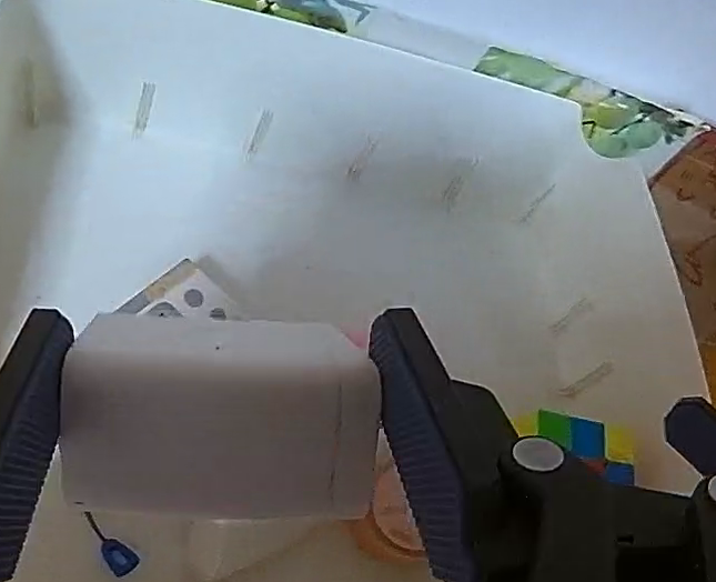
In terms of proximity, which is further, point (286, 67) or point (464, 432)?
point (286, 67)

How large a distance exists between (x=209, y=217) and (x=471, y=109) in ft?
0.445

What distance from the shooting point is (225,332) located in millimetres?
120

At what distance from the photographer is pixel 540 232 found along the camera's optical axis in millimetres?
379

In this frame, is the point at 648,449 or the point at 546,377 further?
the point at 546,377

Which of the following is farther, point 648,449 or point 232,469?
point 648,449

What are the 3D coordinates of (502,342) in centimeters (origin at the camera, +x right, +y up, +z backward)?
(7.4, -2.8, -34.4)

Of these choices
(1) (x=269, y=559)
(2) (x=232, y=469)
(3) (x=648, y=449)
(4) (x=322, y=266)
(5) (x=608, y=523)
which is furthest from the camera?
(4) (x=322, y=266)

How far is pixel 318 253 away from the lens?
12.75 inches

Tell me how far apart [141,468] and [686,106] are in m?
0.341

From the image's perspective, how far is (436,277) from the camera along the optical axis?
346 millimetres

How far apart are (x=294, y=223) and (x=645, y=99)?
0.197m

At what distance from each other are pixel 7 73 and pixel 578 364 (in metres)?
0.299

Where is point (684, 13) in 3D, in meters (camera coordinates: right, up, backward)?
(0.165, 0.122, -0.286)

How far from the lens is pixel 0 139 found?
25.4 cm

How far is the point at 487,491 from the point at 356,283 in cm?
24.3

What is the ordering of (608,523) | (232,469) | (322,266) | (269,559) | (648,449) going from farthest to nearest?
(322,266) → (648,449) → (269,559) → (232,469) → (608,523)

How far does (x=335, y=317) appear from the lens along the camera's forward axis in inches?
12.24

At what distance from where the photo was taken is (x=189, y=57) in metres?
0.280

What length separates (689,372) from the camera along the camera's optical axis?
0.882 ft

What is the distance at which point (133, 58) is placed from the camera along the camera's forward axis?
10.91 inches

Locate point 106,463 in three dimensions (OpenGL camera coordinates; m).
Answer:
(-0.042, -0.032, -0.112)

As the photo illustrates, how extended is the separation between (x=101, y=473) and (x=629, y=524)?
8.5 centimetres
